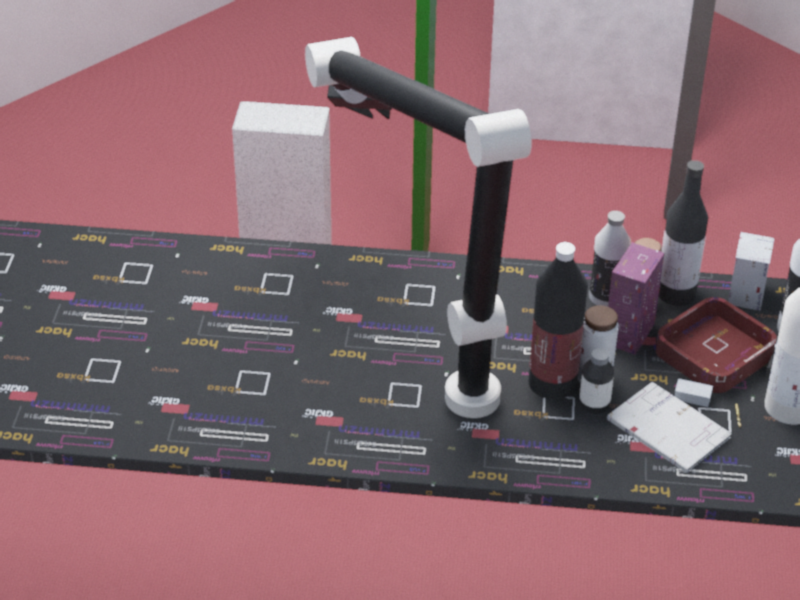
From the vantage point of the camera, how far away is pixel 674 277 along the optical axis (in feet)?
10.525

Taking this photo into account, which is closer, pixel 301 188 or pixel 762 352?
pixel 762 352

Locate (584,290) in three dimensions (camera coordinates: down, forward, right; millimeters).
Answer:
(-16, 2917, 313)

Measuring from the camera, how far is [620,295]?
307.6 centimetres

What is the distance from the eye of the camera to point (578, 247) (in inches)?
191.94

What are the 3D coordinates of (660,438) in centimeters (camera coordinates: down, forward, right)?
(23.9, 297.1, 44.9)

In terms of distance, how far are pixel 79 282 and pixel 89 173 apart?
6.193ft

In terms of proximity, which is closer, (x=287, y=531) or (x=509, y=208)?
(x=287, y=531)

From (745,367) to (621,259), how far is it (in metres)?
0.294

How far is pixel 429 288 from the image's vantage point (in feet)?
10.760

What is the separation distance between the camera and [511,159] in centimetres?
262.4

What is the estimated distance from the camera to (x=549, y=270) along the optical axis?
114.47 inches

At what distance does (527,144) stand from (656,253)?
1.898ft

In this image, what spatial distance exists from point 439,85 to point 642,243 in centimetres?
239.8

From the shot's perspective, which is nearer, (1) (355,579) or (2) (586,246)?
(1) (355,579)

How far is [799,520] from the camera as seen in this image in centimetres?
286.0

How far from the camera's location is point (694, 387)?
120.09 inches

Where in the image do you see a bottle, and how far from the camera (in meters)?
[607, 257], 3.165 meters

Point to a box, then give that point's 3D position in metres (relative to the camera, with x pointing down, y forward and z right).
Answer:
(635, 295), at (-0.008, 3.059, 0.418)
